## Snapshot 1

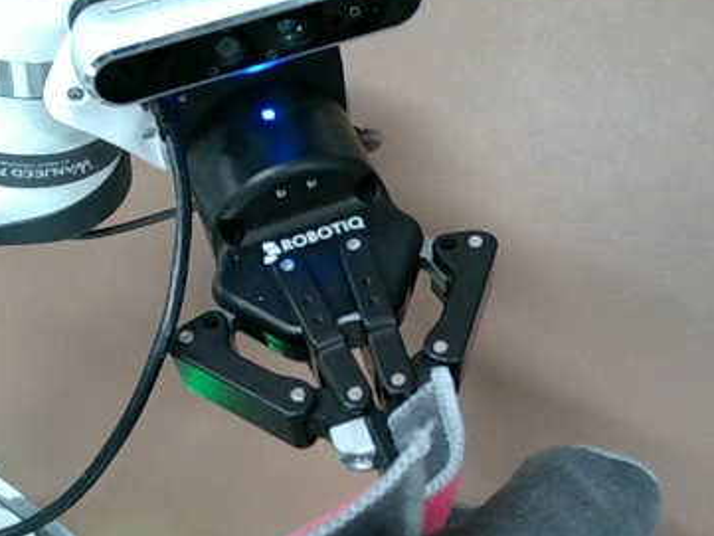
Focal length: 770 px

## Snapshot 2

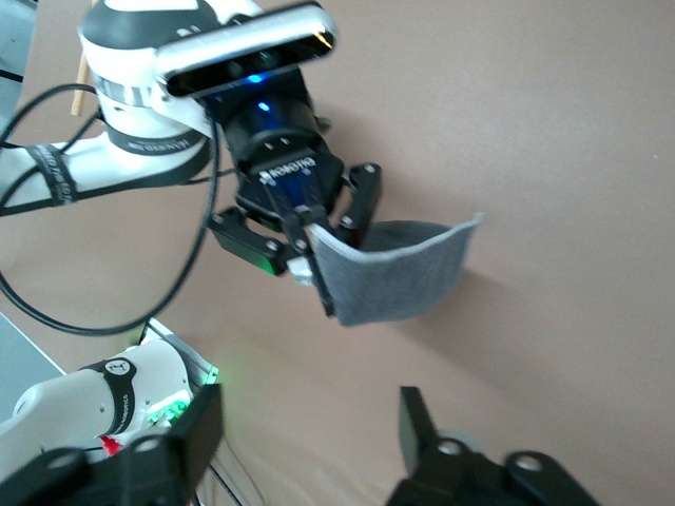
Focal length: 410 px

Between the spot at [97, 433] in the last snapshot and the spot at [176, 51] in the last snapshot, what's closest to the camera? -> It's the spot at [176, 51] in the last snapshot.
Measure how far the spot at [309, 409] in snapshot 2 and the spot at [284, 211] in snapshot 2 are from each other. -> My estimate is 48.9cm.
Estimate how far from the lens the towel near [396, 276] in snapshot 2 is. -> 23.4cm.
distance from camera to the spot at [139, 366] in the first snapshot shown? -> 69.3cm or so.
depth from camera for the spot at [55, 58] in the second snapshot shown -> About 90.7cm from the camera.
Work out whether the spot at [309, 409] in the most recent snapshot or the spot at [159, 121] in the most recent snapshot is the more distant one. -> It's the spot at [309, 409] in the most recent snapshot.
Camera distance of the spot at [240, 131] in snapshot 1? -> Somewhere near 30.2cm.
